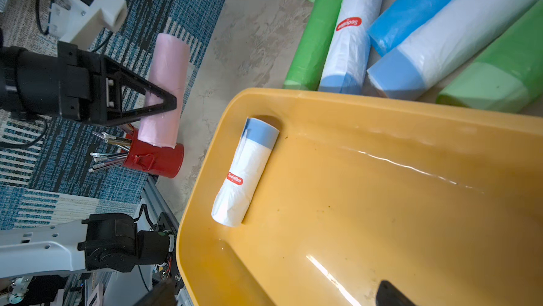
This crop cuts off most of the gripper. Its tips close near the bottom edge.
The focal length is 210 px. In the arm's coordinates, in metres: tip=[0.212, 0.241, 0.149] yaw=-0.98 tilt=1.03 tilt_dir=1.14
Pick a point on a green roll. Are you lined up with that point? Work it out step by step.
Green roll: pixel (501, 69)
Going straight down, the gripper lands at: (372, 275)
Gap right in the picture ≈ 0.113 m
Gap up in the picture ≈ 0.123 m
Picture right, in the arm's axes = (cos(yaw), sin(yaw)) = (cos(-0.98), sin(-0.98)) = (0.557, -0.830)
Picture up, in the arm's axes = (-sin(yaw), cos(yaw)) = (0.830, 0.557)
Move = gap right · picture right + gap up · picture up = 0.113 · (0.557, -0.830) + 0.123 · (0.830, 0.557) = (0.165, -0.025) m
New position = tip + move = (0.212, 0.241) + (0.165, -0.025) = (0.377, 0.216) m
Distance to move = √(0.165² + (-0.025)²) = 0.167 m
Lined up (within 0.02 m)? 0.167 ≥ 0.02, so no
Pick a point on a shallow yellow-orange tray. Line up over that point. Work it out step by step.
Shallow yellow-orange tray: pixel (425, 196)
Going straight down, the gripper lands at: (372, 275)
Gap right in the picture ≈ 0.054 m
Gap up in the picture ≈ 0.060 m
Picture right, in the arm's axes = (cos(yaw), sin(yaw)) = (cos(-0.98), sin(-0.98)) = (0.557, -0.830)
Picture up, in the arm's axes = (-sin(yaw), cos(yaw)) = (0.830, 0.557)
Move = gap right · picture right + gap up · picture up = 0.054 · (0.557, -0.830) + 0.060 · (0.830, 0.557) = (0.080, -0.011) m
New position = tip + move = (0.212, 0.241) + (0.080, -0.011) = (0.292, 0.230) m
Distance to move = √(0.080² + (-0.011)²) = 0.081 m
Lined up already (within 0.02 m)? 0.081 ≥ 0.02, so no
